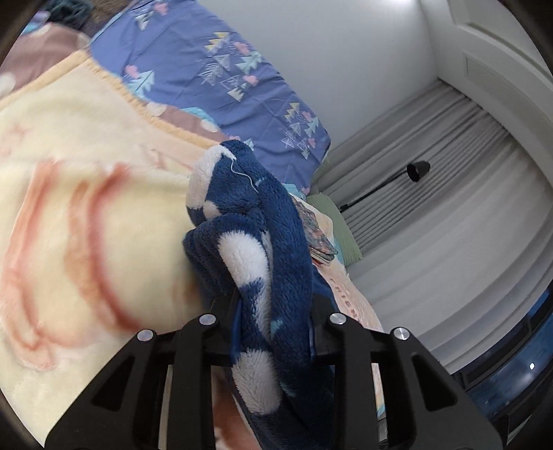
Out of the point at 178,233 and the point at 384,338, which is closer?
the point at 384,338

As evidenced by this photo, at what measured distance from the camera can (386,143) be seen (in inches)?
56.80

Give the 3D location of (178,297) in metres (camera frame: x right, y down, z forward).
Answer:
(-0.103, 0.077, 0.202)

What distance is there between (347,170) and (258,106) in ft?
3.093

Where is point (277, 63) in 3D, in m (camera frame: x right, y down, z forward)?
(0.016, -0.899, 0.945)

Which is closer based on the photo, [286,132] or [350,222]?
[286,132]

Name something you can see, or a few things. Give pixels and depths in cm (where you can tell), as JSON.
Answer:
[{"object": "cream blanket", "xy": [86, 215]}, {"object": "blue patterned sheet", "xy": [214, 73], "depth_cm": 73.7}, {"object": "black lamp", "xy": [418, 170], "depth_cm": 107.3}, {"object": "green pillow", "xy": [336, 221]}, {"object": "navy fleece garment", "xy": [266, 208], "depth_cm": 10.7}]

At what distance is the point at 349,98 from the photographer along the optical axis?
1.300 metres

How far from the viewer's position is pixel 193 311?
0.205 meters

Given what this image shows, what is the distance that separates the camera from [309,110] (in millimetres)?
1175

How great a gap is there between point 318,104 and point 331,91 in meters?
0.137

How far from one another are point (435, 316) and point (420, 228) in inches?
22.77

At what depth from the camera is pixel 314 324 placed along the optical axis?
0.251 feet

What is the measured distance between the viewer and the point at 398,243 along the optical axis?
1.238 meters

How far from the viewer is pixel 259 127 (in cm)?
102.6

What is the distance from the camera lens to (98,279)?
5.34 inches

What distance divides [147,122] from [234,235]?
20.19 inches
